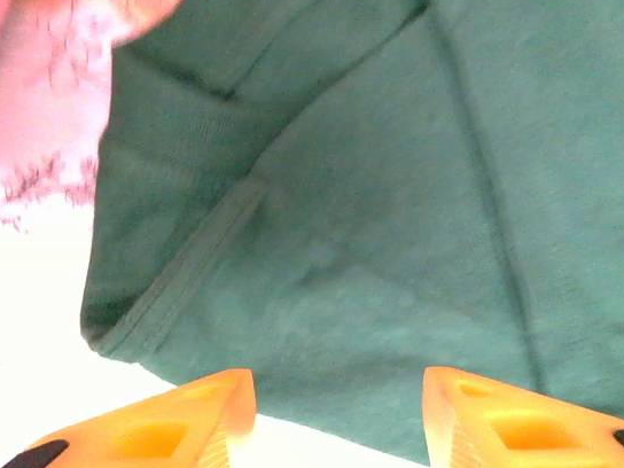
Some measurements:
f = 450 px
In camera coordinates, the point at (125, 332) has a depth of fourteen centimetres.
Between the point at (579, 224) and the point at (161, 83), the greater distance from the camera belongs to the point at (579, 224).
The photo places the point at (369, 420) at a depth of sixteen centimetres.
